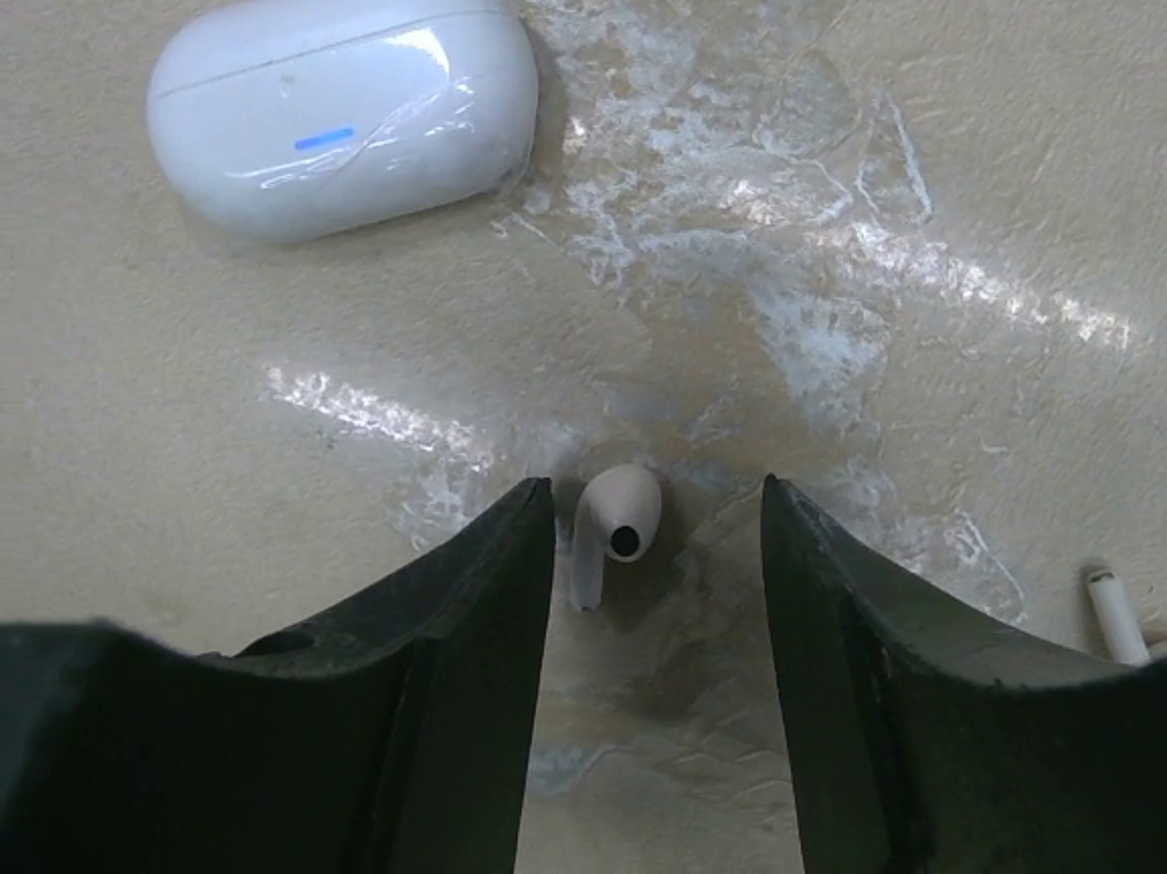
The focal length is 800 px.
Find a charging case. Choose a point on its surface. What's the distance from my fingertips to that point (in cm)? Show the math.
Where the fingertips would meet: pixel (655, 496), depth ~ 14.9 cm
Charging case: pixel (356, 96), depth ~ 12.5 cm
Ahead = object depth - fingertip depth = 12.5 - 14.9 = -2.4 cm
Right of the fingertips ~ -4.7 cm
Down from the fingertips ~ -6.6 cm
Distance = sqrt(ahead**2 + right**2 + down**2) = sqrt((-2.4)**2 + (-4.7)**2 + (-6.6)**2) = 8.5 cm
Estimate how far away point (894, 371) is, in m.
0.148
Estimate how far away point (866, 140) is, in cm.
14.3
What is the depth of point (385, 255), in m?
0.153
